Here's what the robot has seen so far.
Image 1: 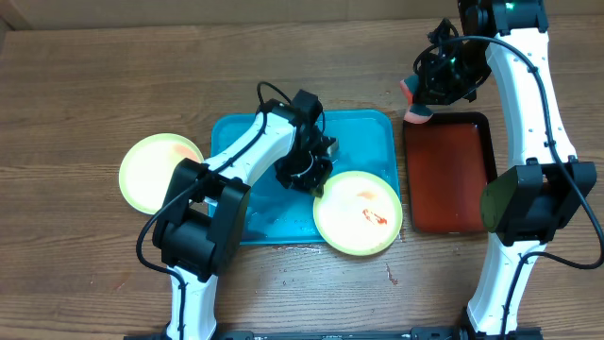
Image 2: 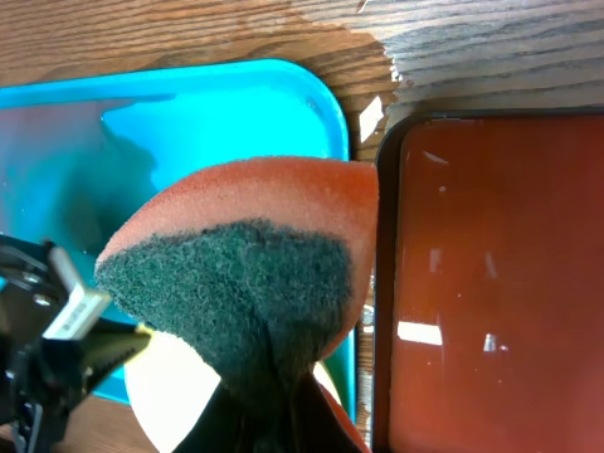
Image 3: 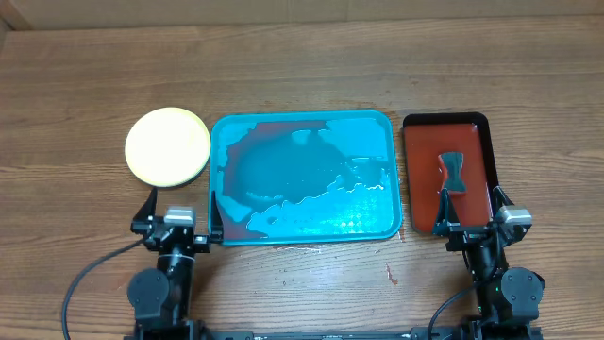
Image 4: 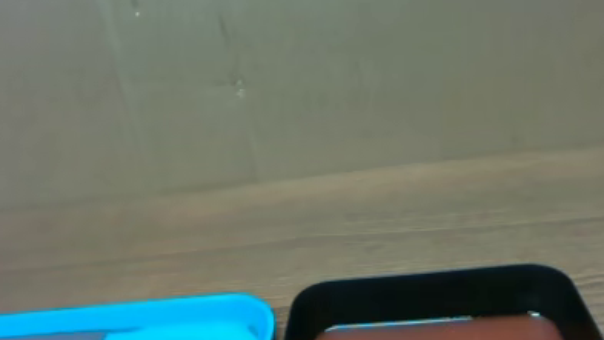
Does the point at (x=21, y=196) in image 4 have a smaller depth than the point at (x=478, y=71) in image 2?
no
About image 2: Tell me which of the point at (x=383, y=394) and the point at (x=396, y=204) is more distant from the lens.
the point at (x=383, y=394)
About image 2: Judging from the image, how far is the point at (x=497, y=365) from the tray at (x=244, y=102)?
22.9 centimetres
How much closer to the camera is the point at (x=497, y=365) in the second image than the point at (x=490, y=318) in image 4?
7.7 centimetres
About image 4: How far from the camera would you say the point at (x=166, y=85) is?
62.8 centimetres
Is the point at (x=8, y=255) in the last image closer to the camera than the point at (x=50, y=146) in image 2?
no
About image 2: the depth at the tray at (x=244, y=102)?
25.7 centimetres
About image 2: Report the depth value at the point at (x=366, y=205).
8.6 centimetres
